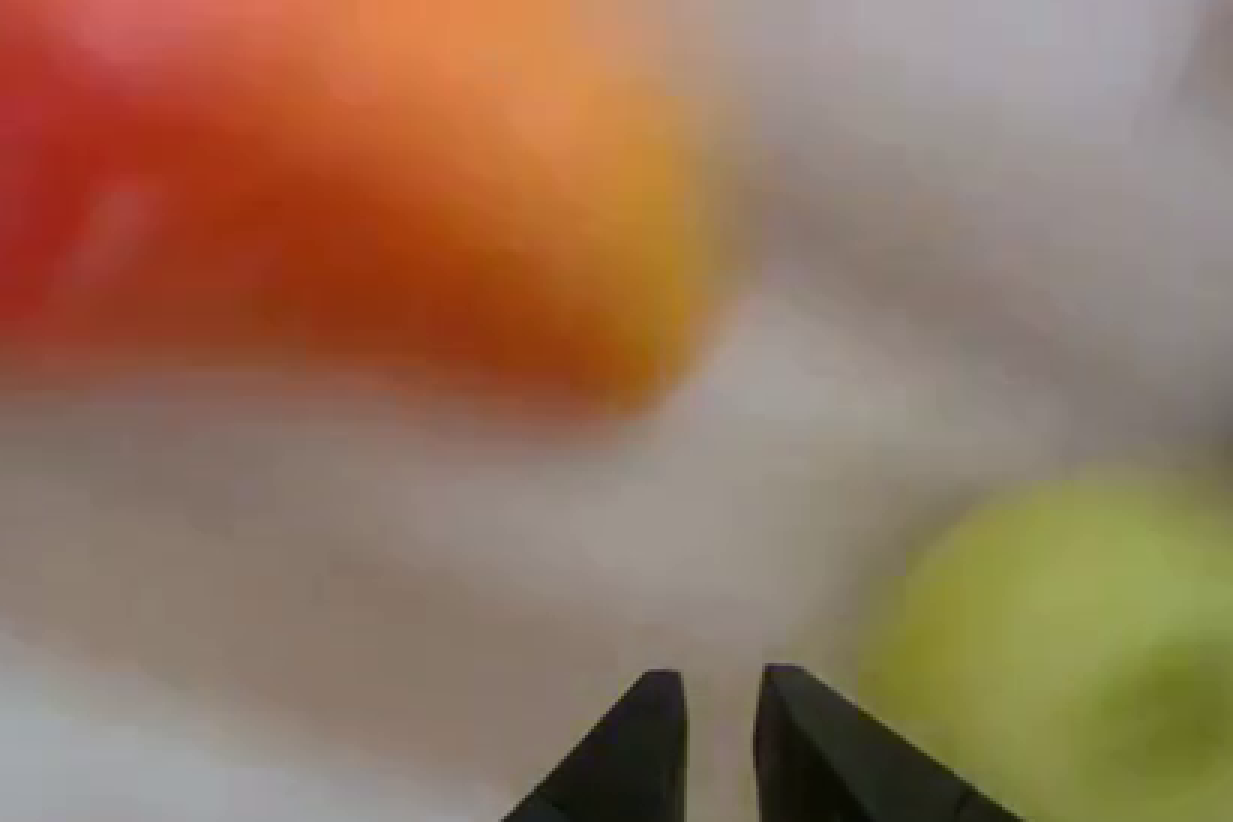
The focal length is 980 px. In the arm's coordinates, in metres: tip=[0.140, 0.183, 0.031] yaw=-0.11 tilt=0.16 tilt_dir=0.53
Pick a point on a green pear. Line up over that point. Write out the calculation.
Green pear: pixel (1201, 661)
Going straight down, the gripper lands at: (652, 593)
Gap right in the picture ≈ 0.071 m
Gap up in the picture ≈ -0.003 m
Picture right, in the arm's axes = (cos(yaw), sin(yaw)) = (cos(-0.11), sin(-0.11)) = (0.994, -0.110)
Picture up, in the arm's axes = (-sin(yaw), cos(yaw)) = (0.110, 0.994)
Move = gap right × picture right + gap up × picture up = 0.071 × (0.994, -0.110) + (-0.003) × (0.110, 0.994) = (0.070, -0.011) m
Goal = tip + move = (0.140, 0.183) + (0.070, -0.011) = (0.210, 0.172) m
Distance to move = √(0.070² + (-0.011)²) = 0.071 m
Already lined up (within 0.02 m)? 0.071 ≥ 0.02, so no
